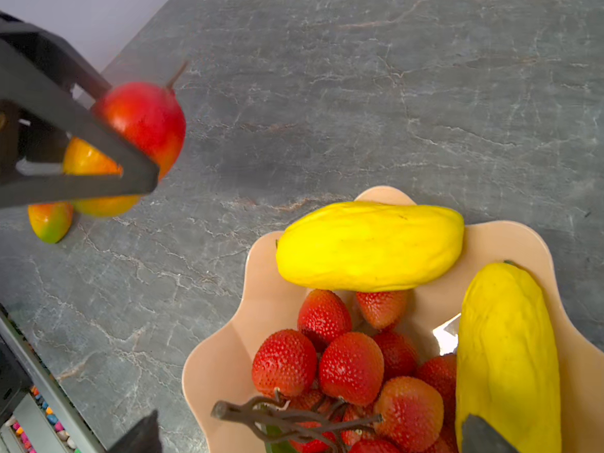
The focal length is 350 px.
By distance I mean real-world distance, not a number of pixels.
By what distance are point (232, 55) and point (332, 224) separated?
0.40m

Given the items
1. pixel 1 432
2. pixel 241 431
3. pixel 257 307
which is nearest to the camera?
pixel 241 431

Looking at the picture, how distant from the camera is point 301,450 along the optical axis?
20.4 centimetres

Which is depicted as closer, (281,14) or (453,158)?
(453,158)

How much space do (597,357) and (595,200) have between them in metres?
0.14

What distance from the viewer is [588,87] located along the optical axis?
1.018ft

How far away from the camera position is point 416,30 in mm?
418

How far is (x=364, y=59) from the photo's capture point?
423 mm

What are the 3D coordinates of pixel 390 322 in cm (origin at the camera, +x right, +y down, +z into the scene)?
(6.0, 6.1, 23.1)

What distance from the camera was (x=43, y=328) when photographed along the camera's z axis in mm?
390

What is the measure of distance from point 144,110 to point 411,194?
0.23 metres

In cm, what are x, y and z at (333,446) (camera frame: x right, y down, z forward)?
(1.7, 10.9, 17.8)

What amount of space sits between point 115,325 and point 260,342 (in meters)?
0.19

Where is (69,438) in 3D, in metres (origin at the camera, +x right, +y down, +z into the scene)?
(-0.218, 0.187, 0.322)

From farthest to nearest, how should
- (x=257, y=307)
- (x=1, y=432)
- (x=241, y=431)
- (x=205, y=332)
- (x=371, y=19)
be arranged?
(x=371, y=19)
(x=1, y=432)
(x=205, y=332)
(x=257, y=307)
(x=241, y=431)

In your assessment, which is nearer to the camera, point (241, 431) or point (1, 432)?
point (241, 431)

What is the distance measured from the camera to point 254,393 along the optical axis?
0.25 metres

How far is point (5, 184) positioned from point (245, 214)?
228mm

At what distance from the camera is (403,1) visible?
1.482ft

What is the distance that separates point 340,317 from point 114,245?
0.32 metres

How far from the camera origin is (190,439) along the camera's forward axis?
279mm

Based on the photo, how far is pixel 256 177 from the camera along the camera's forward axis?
0.39 metres

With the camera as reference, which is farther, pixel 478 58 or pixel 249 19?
pixel 249 19
